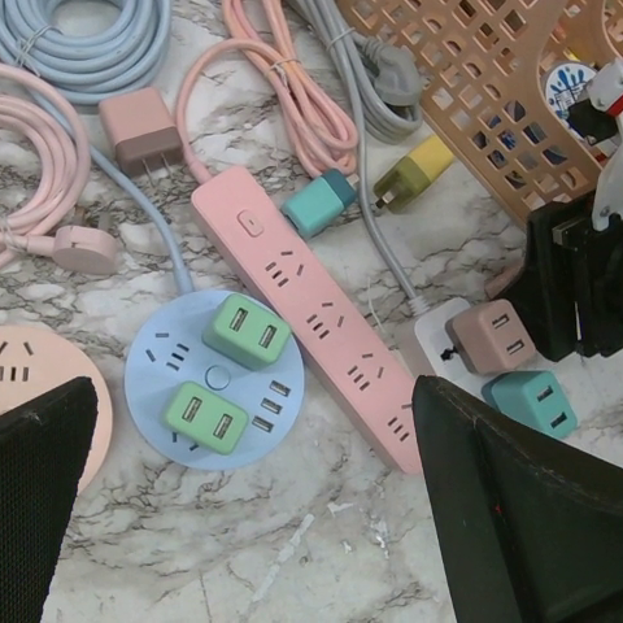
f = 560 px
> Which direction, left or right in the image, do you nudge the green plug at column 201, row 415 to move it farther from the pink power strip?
left
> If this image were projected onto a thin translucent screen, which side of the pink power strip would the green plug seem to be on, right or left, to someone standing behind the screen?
right
